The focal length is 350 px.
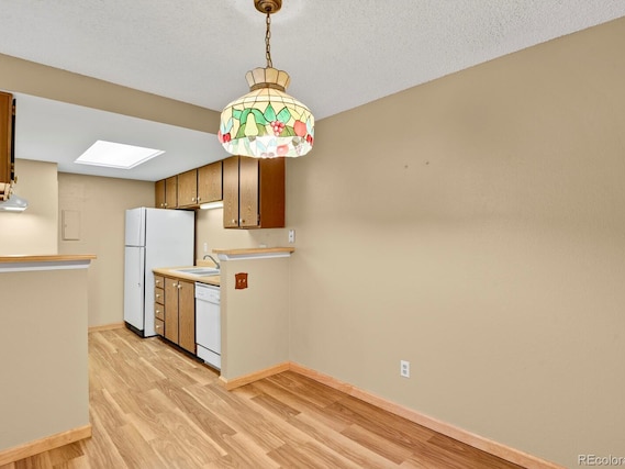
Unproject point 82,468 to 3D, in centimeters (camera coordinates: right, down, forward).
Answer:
(-130, 132, 191)

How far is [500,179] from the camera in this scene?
216cm

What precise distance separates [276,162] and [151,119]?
1.22 m

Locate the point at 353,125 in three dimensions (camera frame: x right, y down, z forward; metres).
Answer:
(0.34, -0.91, 2.94)

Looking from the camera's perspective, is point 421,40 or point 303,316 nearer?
point 421,40

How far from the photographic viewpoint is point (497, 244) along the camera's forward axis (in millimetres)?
2181

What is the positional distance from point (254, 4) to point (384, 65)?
99cm

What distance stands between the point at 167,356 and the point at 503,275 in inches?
132

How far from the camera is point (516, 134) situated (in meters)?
2.10

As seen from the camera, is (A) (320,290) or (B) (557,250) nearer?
(B) (557,250)

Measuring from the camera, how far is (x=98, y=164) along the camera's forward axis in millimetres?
4093

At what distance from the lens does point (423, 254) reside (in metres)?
2.50

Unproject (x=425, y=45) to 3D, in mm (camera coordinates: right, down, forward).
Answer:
(652, -1094, 2042)

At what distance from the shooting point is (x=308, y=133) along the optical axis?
1.31 m

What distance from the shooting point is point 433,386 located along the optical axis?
8.02 ft

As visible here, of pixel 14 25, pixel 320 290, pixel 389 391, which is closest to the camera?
pixel 14 25

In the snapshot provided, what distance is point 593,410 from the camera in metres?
1.86

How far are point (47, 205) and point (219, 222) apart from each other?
76.3 inches

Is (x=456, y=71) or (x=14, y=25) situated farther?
(x=456, y=71)

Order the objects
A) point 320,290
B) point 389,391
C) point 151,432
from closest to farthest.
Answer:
point 151,432, point 389,391, point 320,290

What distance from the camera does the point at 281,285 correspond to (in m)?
3.41

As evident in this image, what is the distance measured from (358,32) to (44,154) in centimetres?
348

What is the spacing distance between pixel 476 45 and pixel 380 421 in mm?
2516
